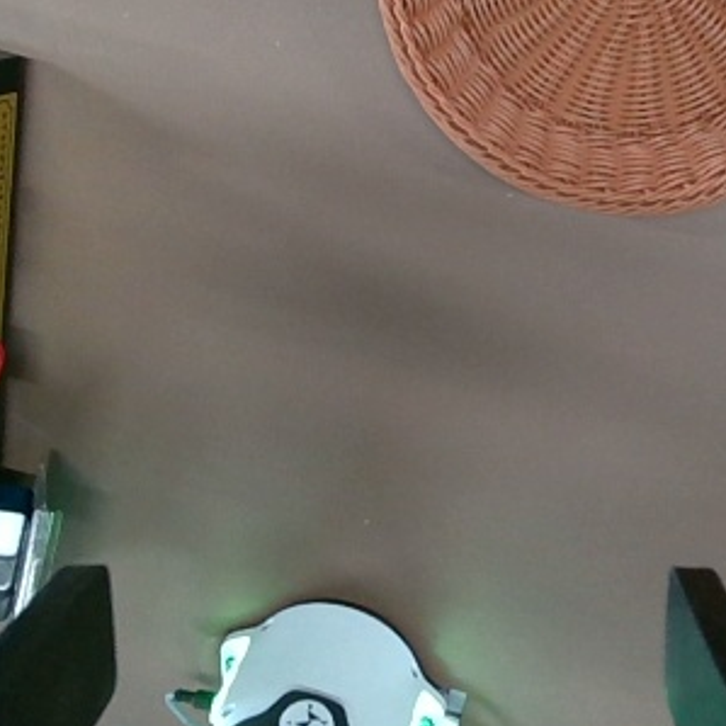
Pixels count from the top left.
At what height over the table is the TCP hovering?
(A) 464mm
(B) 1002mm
A
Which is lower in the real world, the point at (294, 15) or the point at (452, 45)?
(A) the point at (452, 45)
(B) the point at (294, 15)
B
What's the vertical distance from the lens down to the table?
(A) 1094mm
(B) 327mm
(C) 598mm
C
